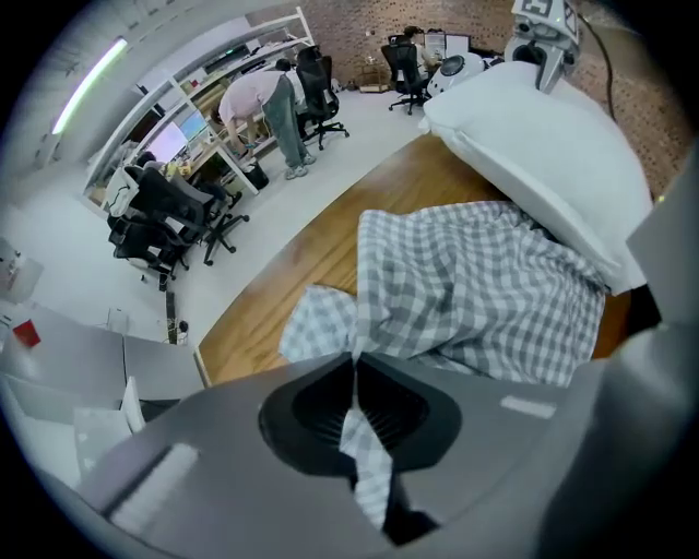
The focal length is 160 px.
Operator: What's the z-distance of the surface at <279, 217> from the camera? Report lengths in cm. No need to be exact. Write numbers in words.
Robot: One hundred sixty centimetres.
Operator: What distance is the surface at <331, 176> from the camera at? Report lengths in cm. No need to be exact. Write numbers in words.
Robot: One hundred seventy-four centimetres.
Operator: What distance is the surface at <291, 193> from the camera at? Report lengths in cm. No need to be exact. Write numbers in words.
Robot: One hundred seventy-nine centimetres.
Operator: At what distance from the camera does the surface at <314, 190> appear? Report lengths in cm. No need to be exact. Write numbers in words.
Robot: One hundred sixty-eight centimetres.
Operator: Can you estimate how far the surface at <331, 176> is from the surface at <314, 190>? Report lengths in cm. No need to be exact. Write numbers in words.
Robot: Twenty-nine centimetres.
